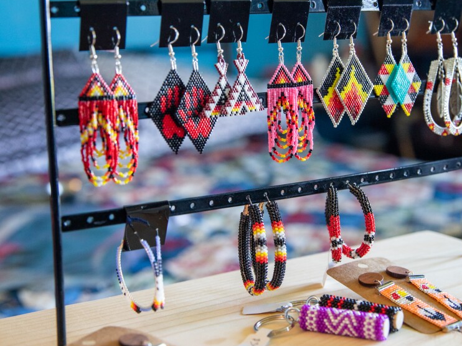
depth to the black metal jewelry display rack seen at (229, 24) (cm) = 60
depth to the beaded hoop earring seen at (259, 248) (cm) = 60
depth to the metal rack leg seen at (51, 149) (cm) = 55
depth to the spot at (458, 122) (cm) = 68
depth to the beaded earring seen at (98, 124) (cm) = 56
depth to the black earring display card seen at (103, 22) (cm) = 56
